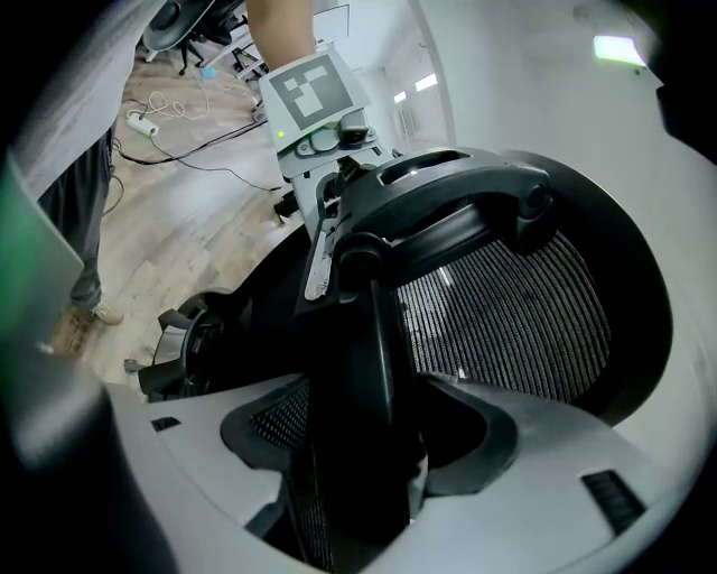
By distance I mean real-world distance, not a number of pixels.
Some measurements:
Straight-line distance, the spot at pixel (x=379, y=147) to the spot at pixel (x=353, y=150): 2.9 cm.
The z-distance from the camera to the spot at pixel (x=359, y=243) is 9.2 cm.
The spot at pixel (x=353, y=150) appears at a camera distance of 15.3 cm.
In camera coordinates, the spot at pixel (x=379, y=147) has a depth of 15.4 cm.
